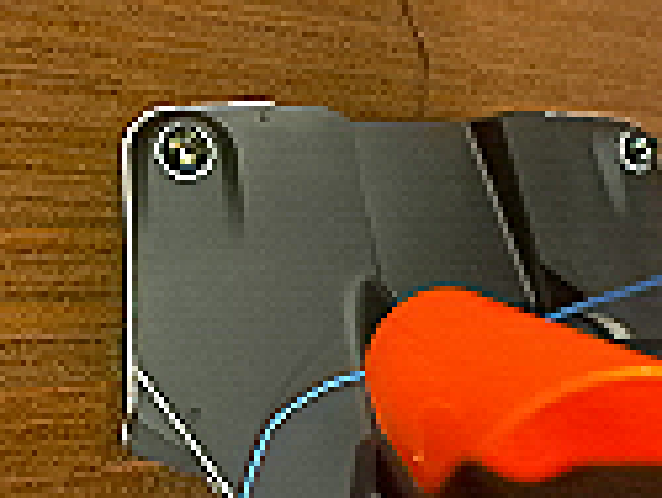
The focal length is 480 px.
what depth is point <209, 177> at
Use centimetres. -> 45.2 centimetres.
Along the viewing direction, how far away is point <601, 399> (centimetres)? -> Point <601, 399> sits about 13.2 centimetres away.
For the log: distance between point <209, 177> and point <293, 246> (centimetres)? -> The distance is about 10.4 centimetres.
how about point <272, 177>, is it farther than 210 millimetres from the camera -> Yes
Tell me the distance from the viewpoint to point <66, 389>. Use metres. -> Depth: 0.622 metres.
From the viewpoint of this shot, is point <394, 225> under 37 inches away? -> Yes
